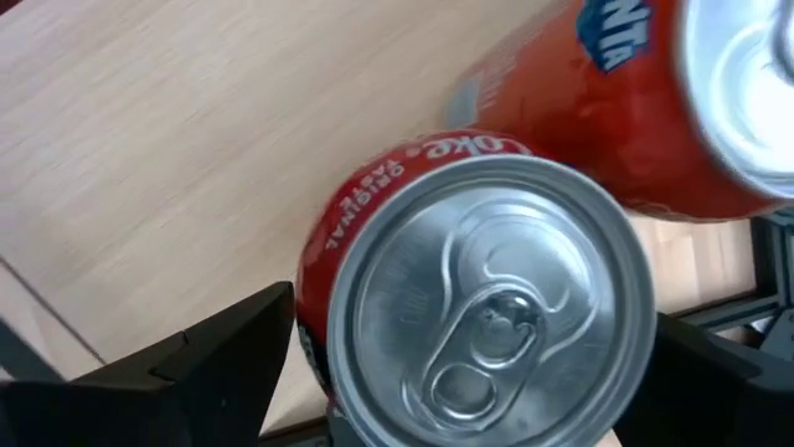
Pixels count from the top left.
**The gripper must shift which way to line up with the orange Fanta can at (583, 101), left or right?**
With respect to the fingers, the orange Fanta can at (583, 101) is located on the right.

